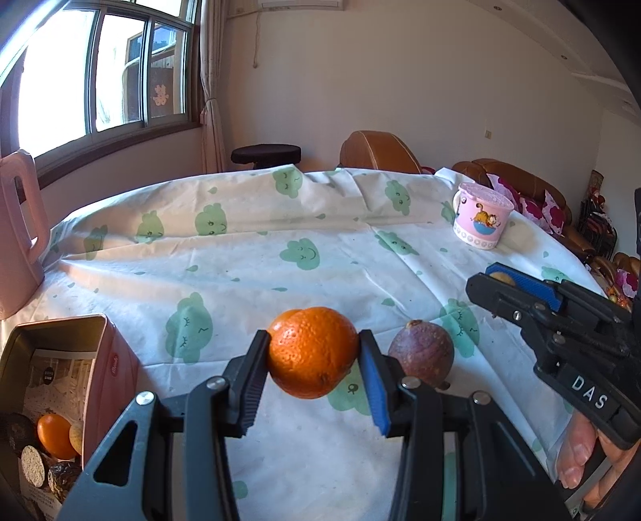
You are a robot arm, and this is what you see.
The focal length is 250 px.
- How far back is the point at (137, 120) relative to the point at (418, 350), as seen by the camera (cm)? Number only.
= 95.8
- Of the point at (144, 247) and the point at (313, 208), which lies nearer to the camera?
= point at (144, 247)
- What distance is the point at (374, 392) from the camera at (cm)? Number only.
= 8.1
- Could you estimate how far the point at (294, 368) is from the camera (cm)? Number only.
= 9.3
